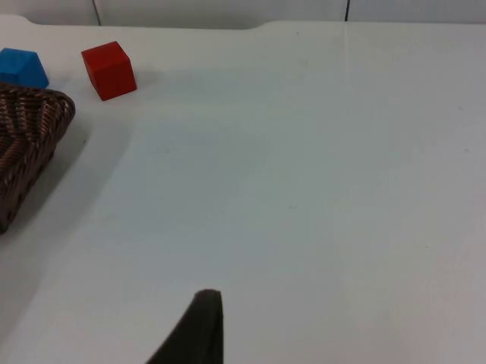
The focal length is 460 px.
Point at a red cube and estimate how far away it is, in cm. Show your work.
Pixel: (108, 66)
Endpoints: (89, 77), (130, 63)
Size in pixels = sqrt((130 - 89)^2 + (77 - 63)^2) = 43 px
Physical size ≈ 5.4 cm
Distance = focal length * physical size / size in pixels = 460 * 5.4 / 43 = 57.8 cm
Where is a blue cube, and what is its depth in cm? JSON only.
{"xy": [20, 66], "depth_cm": 58.6}
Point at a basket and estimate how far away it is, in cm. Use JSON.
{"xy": [36, 117], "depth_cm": 53.3}
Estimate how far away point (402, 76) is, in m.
0.63
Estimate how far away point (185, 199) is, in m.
0.50
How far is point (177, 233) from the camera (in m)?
0.47
